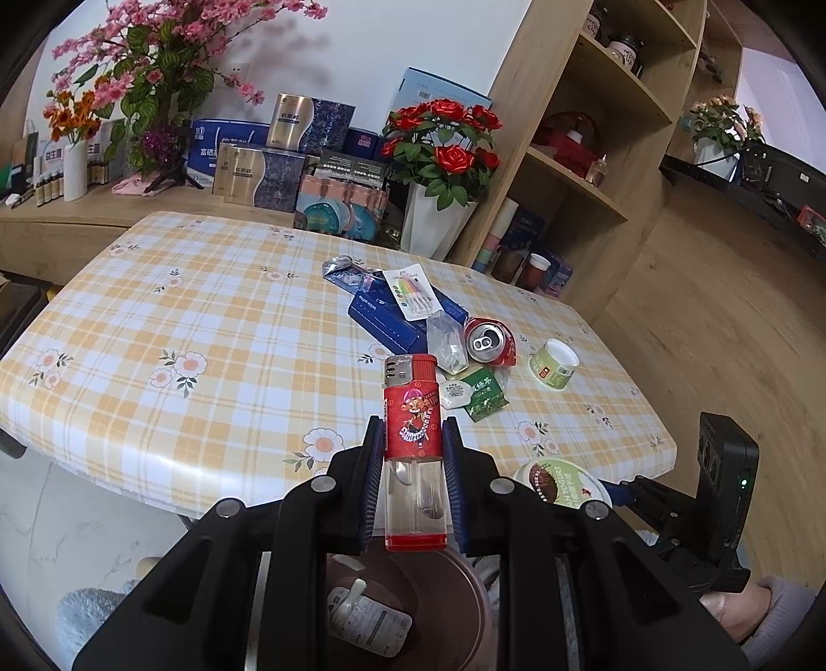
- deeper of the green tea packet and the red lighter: the green tea packet
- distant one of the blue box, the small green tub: the small green tub
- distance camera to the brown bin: 37.2 centimetres
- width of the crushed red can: 7.0 centimetres
